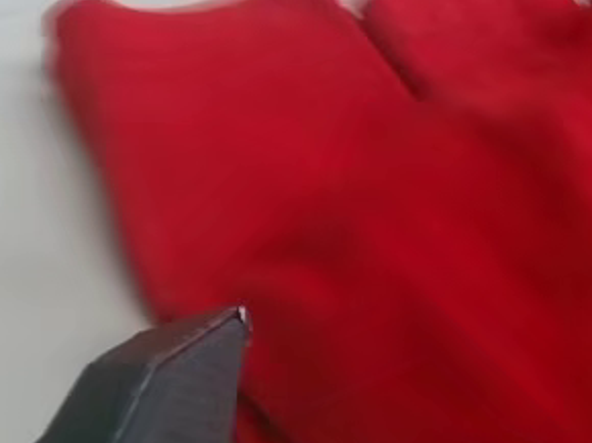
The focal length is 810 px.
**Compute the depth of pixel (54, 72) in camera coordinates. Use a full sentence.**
Looking through the camera, pixel (54, 72) is about 8.1 in away.

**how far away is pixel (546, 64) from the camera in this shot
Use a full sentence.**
The distance between the lens and pixel (546, 64) is 9.2 in.

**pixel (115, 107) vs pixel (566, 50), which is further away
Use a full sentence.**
Comparing pixel (566, 50) and pixel (115, 107), the more distant object is pixel (566, 50).

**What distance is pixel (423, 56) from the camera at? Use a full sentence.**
Pixel (423, 56) appears at a camera distance of 9.0 in.

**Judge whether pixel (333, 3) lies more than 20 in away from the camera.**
nope

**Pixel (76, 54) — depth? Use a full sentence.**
The picture puts pixel (76, 54) at a depth of 8.2 in.

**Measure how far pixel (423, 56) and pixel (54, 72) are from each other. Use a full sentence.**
As the crow flies, pixel (423, 56) to pixel (54, 72) is 3.8 in.

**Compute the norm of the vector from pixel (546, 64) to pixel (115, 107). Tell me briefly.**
Straight-line distance, pixel (546, 64) to pixel (115, 107): 4.8 in.

